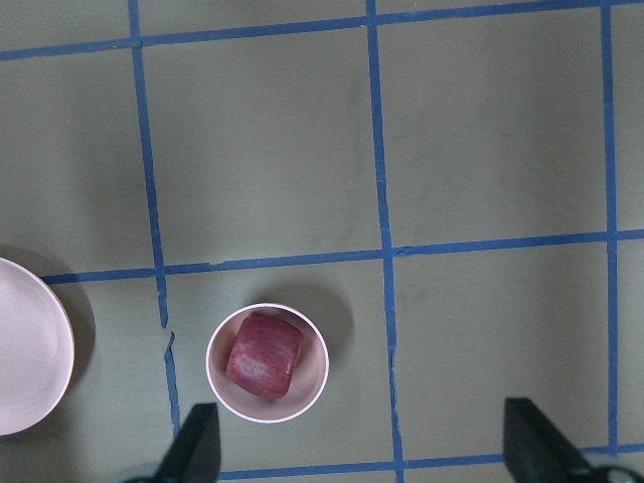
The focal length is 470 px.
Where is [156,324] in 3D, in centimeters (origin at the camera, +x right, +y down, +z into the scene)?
(-18.0, 8.8, 50.5)

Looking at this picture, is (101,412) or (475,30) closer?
(475,30)

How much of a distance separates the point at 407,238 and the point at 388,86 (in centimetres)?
15.8

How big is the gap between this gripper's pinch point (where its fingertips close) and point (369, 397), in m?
0.366

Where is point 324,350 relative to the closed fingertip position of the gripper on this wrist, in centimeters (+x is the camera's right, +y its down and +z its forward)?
(-1.1, 4.9, 30.4)

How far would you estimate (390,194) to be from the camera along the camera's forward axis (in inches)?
19.20

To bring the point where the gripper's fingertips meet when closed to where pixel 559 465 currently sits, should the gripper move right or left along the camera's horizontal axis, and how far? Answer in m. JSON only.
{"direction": "right", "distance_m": 0.045}

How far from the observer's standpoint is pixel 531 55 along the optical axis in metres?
0.472

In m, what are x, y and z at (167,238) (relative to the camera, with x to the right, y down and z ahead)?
(-0.166, -0.004, 0.497)

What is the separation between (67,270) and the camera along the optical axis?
1.644ft

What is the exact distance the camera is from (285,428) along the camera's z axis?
514 millimetres

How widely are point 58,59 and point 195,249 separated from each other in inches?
9.49

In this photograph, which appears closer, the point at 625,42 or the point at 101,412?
the point at 625,42

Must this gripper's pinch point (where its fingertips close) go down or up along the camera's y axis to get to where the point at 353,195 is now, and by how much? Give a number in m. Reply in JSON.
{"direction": "up", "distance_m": 0.107}

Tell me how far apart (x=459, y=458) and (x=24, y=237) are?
528 mm

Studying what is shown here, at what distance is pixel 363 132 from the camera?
0.483 meters

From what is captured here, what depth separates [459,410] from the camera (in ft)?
1.660

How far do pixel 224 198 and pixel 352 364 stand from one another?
8.82 inches

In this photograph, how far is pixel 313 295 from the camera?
49.9cm

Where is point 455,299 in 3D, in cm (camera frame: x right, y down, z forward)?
(14.0, 6.0, 49.5)

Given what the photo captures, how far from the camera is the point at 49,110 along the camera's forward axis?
19.18 inches

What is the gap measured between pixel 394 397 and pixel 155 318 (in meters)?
0.273

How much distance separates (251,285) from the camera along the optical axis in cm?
50.0

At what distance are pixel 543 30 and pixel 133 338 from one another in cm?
53.5
